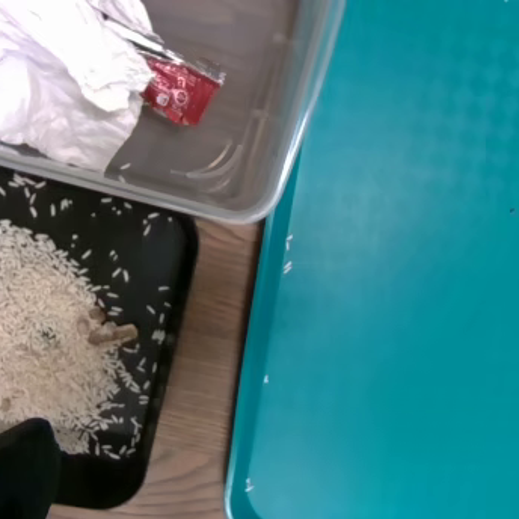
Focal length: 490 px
Input: which one closer to camera, the red wrapper at (180, 94) or the black tray at (165, 257)? Answer in a sentence.
Output: Of the red wrapper at (180, 94) and the black tray at (165, 257), nearest the camera position is the red wrapper.
Input: For the red wrapper at (180, 94), is its width over 19 mm? (yes/no)
Output: Yes.
